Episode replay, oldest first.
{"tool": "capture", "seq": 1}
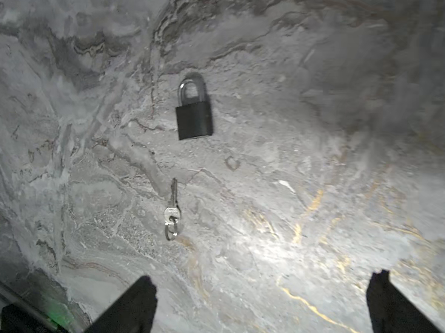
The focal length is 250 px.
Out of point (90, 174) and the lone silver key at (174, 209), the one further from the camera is point (90, 174).
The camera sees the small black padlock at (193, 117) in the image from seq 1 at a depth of 0.223 m.
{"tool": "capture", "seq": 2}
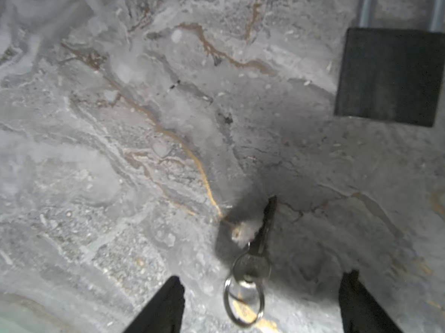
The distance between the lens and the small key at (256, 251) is 0.112 m.
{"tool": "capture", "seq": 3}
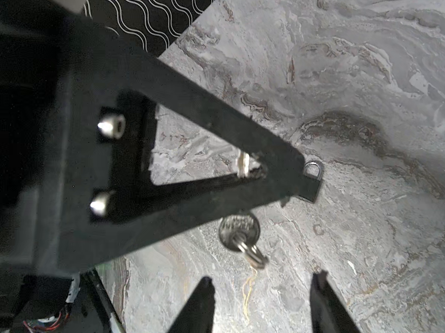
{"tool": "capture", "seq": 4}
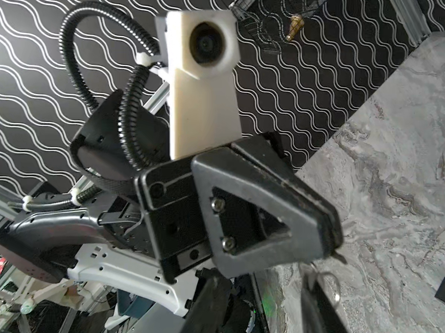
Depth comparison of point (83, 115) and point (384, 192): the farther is point (83, 115).
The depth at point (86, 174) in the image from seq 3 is 0.076 m.
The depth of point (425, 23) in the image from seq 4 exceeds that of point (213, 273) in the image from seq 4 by 0.112 m.
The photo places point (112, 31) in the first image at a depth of 0.277 m.
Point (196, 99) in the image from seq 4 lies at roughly 0.148 m from the camera.
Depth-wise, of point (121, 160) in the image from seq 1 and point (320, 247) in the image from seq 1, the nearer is point (320, 247) in the image from seq 1.
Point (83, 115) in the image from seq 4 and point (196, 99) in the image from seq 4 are 0.564 m apart.
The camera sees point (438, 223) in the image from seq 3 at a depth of 0.243 m.
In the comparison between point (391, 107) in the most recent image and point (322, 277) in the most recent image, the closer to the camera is point (322, 277) in the most recent image.
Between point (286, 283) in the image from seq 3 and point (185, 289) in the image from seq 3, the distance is 0.131 m.
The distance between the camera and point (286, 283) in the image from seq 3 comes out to 0.292 m.
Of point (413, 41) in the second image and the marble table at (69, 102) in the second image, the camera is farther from the marble table at (69, 102) in the second image.
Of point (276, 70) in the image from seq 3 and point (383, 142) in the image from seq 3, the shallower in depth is point (383, 142) in the image from seq 3.
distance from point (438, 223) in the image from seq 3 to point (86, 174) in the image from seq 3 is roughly 0.320 m
